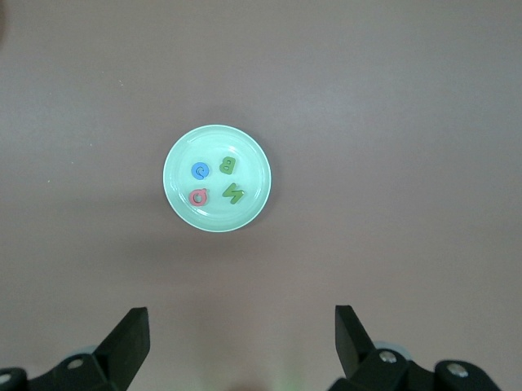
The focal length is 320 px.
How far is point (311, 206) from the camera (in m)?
0.608
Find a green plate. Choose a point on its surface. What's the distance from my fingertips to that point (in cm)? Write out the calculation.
Where the fingertips would meet: at (242, 311), depth ≈ 16.4 cm
Green plate: at (216, 171), depth ≈ 59.5 cm
Ahead = object depth − fingertip depth = 59.5 − 16.4 = 43.1 cm
Right of the fingertips ≈ -7.6 cm
Down from the fingertips ≈ -10.8 cm
Distance = √(ahead² + right² + down²) = √(43.1² + (-7.6)² + (-10.8)²) = 45.1 cm
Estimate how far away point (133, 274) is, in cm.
63.4
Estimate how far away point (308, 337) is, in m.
0.652
